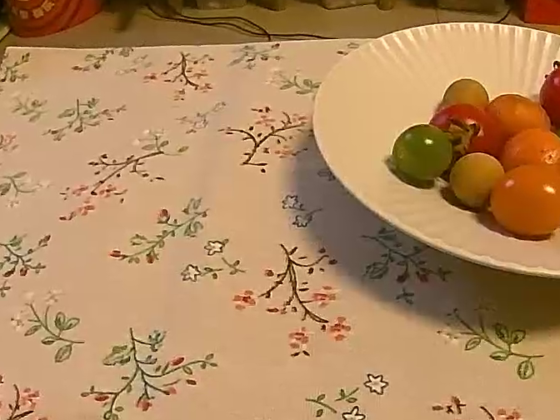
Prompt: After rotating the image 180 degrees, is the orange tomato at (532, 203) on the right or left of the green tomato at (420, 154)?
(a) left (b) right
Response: a

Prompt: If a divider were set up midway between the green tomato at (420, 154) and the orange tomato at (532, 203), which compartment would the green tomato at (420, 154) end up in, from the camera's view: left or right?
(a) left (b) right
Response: a

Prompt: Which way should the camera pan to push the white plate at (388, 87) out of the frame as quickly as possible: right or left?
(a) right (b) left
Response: b

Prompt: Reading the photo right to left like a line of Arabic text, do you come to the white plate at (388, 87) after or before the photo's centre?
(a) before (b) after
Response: a

